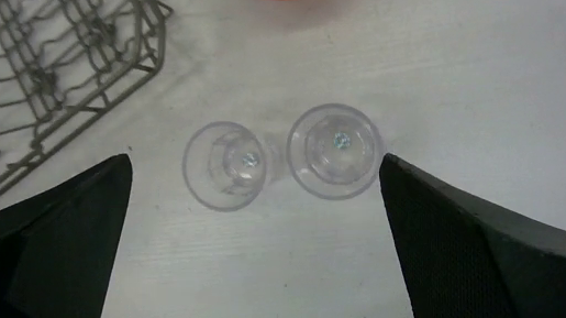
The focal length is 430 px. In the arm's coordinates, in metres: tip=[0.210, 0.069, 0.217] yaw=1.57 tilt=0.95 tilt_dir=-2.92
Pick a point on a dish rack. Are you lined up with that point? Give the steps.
Dish rack: pixel (31, 15)
Going straight down, the gripper lands at: (331, 132)
Gap right in the image ≈ -0.309 m
Gap up in the image ≈ 0.116 m
Image right, in the arm's axes = (cos(yaw), sin(yaw)) = (cos(1.57), sin(1.57)) = (0.001, 1.000)
Image up, in the arm's axes = (-sin(yaw), cos(yaw)) = (-1.000, 0.001)
Move = gap right × image right + gap up × image up = -0.309 × (0.001, 1.000) + 0.116 × (-1.000, 0.001) = (-0.116, -0.309) m
Goal = tip + move = (0.210, 0.069) + (-0.116, -0.309) = (0.094, -0.240) m
Distance to move = √((-0.116)² + (-0.309)²) = 0.330 m
Lined up (within 0.02 m)? 0.330 ≥ 0.02, so no
